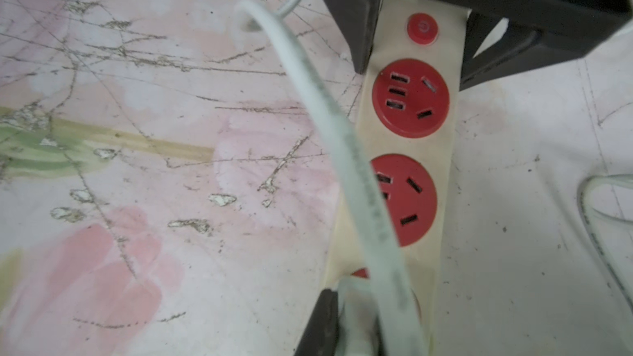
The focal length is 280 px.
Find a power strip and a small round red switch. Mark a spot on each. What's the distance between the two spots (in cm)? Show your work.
Power strip: at (400, 44), depth ≈ 13.3 cm
Small round red switch: at (421, 25), depth ≈ 13.5 cm
Gap across the image ≈ 1.4 cm
Depth gap = 13.5 − 13.3 = 0.2 cm
Straight-line distance = √(gap across the image² + depth gap²) = √(1.4² + 0.2²) = 1.4 cm
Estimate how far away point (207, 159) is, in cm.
14.5
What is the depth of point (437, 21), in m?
0.139
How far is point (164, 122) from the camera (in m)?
0.147
